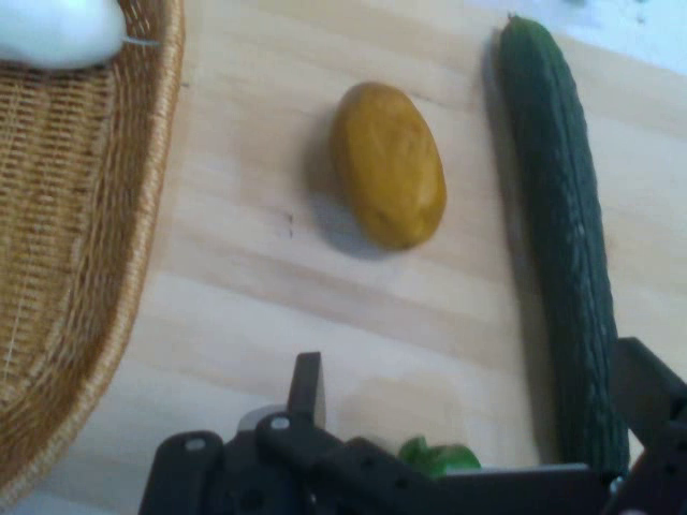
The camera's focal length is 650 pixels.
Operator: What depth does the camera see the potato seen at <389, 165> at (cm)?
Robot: About 32.2 centimeters from the camera.
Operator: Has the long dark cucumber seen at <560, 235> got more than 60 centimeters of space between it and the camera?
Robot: No
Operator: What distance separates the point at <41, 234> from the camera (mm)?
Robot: Maybe 341 millimeters.
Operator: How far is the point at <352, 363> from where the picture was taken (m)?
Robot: It's roughly 0.352 meters from the lens.
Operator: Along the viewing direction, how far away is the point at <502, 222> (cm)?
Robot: 38.3 centimeters or so.
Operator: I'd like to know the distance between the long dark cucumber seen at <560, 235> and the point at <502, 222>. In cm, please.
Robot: Around 4.1 centimeters.
